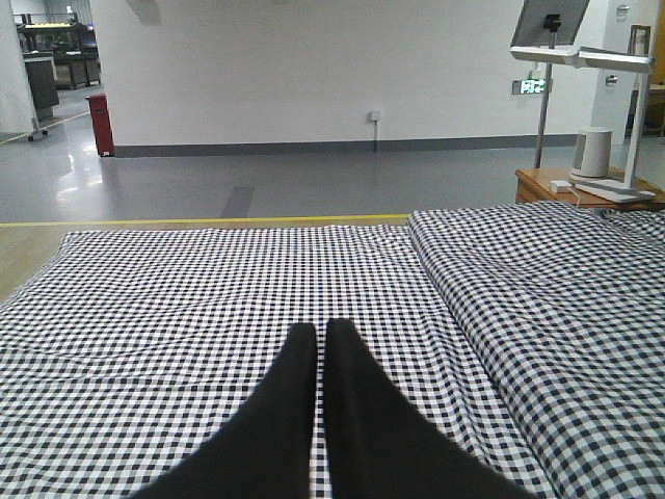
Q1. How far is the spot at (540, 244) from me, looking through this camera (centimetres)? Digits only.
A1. 119.8

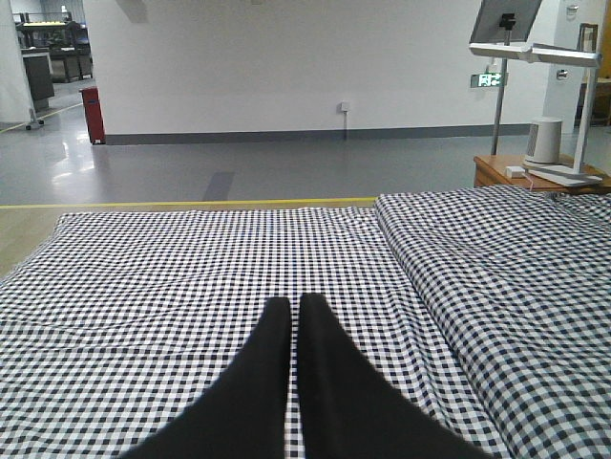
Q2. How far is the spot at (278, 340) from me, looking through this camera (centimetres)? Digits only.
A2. 9.3

